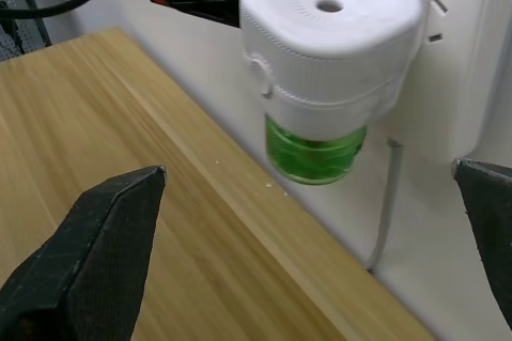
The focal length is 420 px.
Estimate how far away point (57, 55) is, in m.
0.62
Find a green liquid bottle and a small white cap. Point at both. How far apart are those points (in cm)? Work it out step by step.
Green liquid bottle: pixel (312, 163), depth ≈ 16.4 cm
Small white cap: pixel (331, 26), depth ≈ 12.3 cm
Difference in the image plane ≈ 4.3 cm
Depth difference = 16.4 - 12.3 = 4.1 cm
Total distance = √(difference in the image plane² + depth difference²) = √(4.3² + 4.1²) = 5.9 cm
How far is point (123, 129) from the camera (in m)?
0.49
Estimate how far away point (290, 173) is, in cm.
17.5
